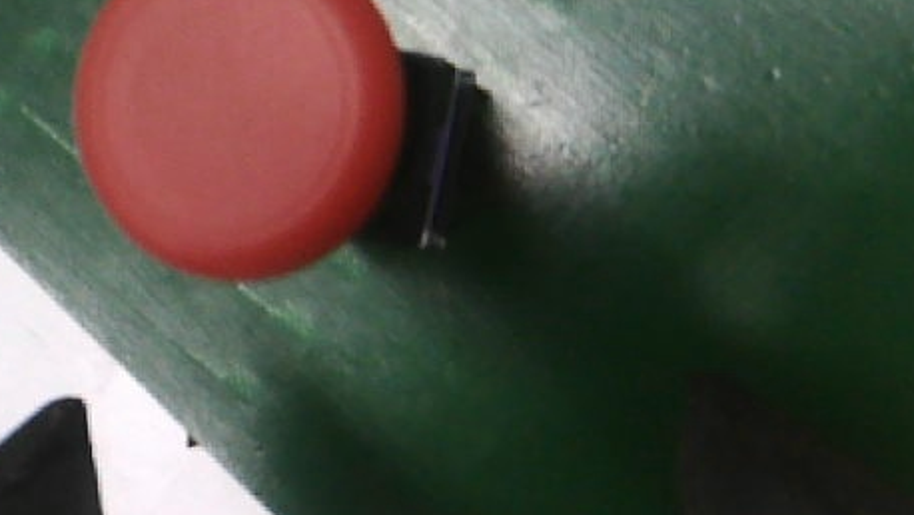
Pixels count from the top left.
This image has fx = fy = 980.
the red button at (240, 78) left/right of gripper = Left
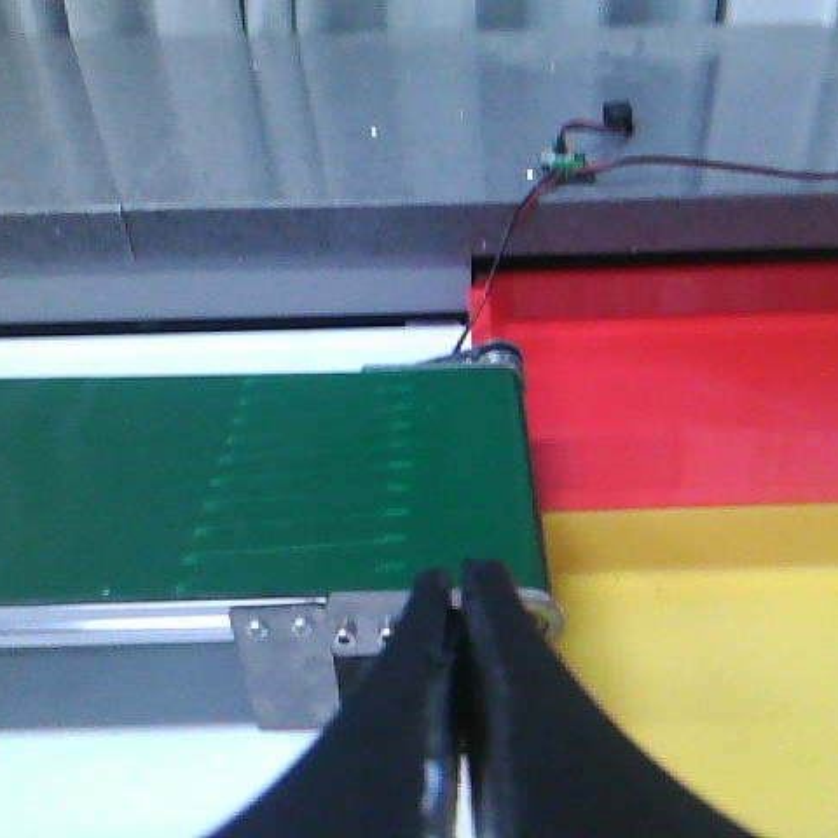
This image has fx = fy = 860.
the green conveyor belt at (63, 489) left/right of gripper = Left
